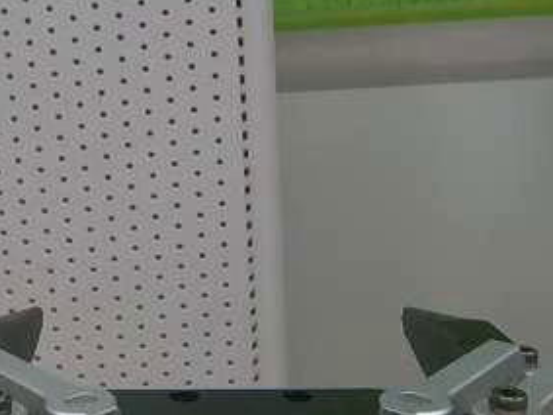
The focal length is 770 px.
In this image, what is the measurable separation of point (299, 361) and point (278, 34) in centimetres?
48.1

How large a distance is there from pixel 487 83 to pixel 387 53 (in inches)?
5.66

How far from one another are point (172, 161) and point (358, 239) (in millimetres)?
611

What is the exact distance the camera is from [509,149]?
1.124 m

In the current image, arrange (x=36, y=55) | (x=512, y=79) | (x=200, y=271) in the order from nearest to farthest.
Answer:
(x=36, y=55), (x=200, y=271), (x=512, y=79)

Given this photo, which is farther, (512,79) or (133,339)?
(512,79)

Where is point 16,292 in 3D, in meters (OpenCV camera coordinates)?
(-0.205, 0.068, 0.594)

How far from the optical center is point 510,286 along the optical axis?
1176 millimetres

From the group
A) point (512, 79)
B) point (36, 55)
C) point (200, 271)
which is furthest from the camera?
point (512, 79)

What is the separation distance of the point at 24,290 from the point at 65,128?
13.4cm

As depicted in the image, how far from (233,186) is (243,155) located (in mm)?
25

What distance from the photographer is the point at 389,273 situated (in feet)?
3.818

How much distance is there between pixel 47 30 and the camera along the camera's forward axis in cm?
54.6

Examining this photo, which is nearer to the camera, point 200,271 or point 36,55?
point 36,55

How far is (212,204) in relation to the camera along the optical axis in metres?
0.585

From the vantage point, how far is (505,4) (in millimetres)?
1072

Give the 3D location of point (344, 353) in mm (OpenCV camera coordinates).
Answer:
(99, 217, 1194)

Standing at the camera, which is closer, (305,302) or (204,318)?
(204,318)

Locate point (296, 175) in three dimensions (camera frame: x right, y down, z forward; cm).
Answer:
(2.6, -4.7, 111.9)

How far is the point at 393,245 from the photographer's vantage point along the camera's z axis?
3.784ft

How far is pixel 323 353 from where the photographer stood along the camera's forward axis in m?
1.193

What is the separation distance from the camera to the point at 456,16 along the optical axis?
1073 mm

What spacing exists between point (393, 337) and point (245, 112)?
2.285 ft
